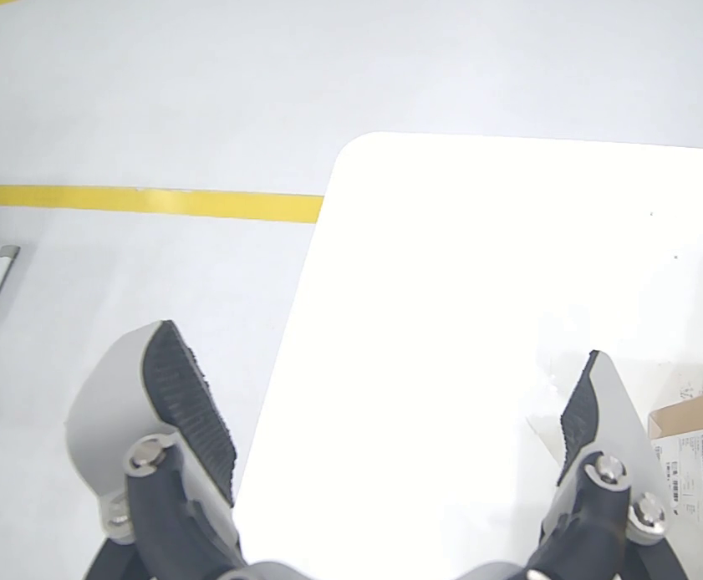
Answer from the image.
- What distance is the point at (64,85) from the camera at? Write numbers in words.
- One hundred eighty-eight centimetres
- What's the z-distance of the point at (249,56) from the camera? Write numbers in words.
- One hundred sixty-six centimetres
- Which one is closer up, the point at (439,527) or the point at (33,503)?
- The point at (439,527)
